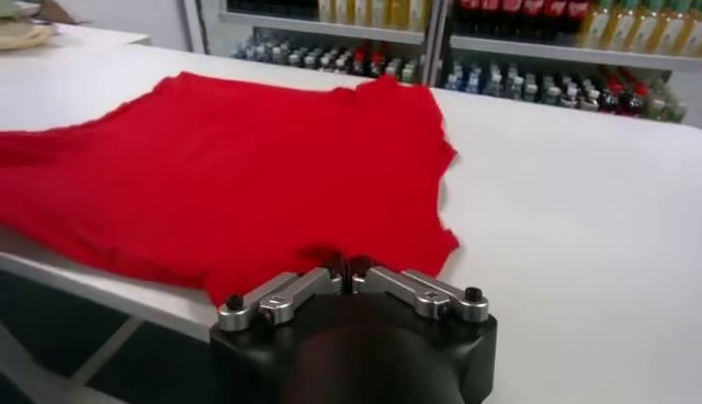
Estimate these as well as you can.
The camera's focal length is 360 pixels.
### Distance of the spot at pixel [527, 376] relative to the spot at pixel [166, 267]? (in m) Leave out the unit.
0.297

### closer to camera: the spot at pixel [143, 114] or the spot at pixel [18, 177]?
spot at pixel [18, 177]

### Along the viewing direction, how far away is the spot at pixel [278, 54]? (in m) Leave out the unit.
1.581

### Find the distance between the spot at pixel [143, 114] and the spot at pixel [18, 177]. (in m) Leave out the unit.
0.195

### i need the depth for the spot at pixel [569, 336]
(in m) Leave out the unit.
0.290

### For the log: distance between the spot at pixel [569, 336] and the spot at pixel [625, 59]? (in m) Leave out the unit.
1.360

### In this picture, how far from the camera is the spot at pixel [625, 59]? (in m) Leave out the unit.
1.240

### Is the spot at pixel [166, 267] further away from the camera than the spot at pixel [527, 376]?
yes

